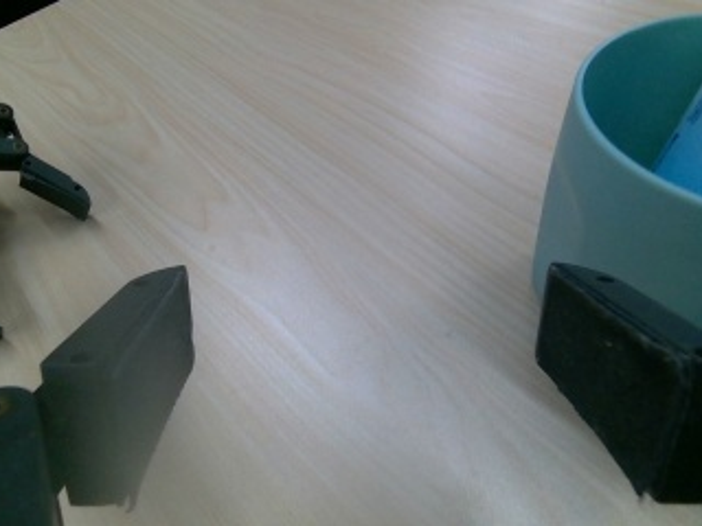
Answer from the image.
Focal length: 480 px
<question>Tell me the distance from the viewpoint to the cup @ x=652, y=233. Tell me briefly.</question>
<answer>12.8 centimeters from the camera.</answer>
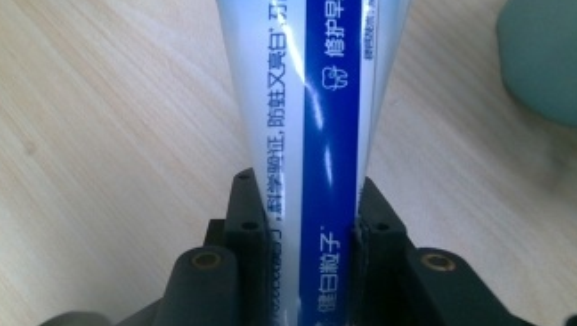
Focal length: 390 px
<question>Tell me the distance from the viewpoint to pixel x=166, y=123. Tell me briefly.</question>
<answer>16.8 centimeters from the camera.</answer>
